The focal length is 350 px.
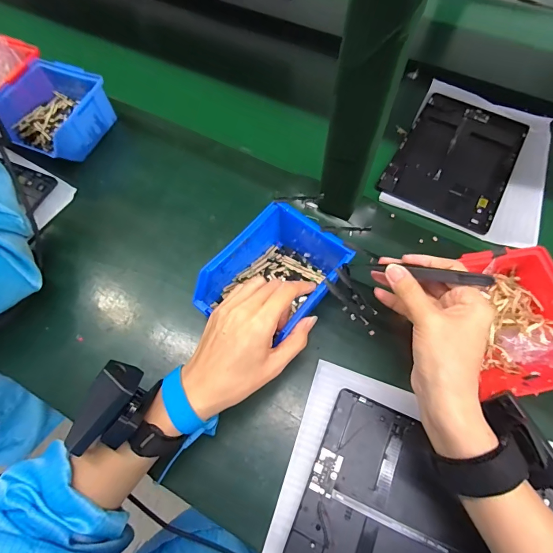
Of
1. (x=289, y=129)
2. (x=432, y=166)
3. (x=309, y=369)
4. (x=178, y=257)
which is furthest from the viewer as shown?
(x=289, y=129)

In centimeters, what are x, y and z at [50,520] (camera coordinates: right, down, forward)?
(-17.2, 18.5, 26.2)

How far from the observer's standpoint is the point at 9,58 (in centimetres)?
51.1

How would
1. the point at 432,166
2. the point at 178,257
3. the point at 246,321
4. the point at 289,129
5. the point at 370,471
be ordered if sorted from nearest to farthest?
the point at 246,321 → the point at 370,471 → the point at 178,257 → the point at 432,166 → the point at 289,129

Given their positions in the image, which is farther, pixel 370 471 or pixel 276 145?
pixel 276 145

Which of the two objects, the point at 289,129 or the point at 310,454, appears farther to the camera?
the point at 289,129

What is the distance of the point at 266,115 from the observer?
99.4cm

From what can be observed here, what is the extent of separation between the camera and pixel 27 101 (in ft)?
1.625

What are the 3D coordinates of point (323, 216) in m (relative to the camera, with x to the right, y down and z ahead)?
(0.061, -0.078, 0.448)

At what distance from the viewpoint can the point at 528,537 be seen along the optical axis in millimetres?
220

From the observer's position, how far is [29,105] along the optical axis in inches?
19.70

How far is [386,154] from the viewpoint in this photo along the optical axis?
1.646ft

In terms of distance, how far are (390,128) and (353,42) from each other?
29.5cm

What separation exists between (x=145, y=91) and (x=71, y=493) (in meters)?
1.127

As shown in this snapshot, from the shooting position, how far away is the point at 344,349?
380mm

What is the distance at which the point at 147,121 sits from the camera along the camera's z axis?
0.543 meters

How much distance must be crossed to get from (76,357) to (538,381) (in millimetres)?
469

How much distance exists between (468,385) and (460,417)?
0.078 feet

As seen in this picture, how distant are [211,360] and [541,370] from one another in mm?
325

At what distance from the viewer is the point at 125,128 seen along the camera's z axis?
53.8cm

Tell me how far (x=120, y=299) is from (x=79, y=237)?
11.8 centimetres

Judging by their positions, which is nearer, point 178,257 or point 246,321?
point 246,321

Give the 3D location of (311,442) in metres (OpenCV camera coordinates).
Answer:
(0.034, 0.159, 0.331)
